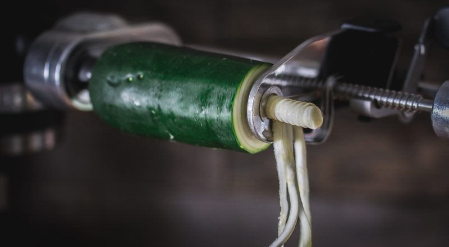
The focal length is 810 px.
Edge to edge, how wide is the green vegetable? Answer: approx. 5.2 cm
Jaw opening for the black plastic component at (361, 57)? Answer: approx. 4.5 cm
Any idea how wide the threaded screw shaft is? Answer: approx. 0.6 cm
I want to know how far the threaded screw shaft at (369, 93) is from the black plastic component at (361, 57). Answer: approx. 3.6 cm
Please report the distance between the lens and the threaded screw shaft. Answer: approx. 45.9 cm
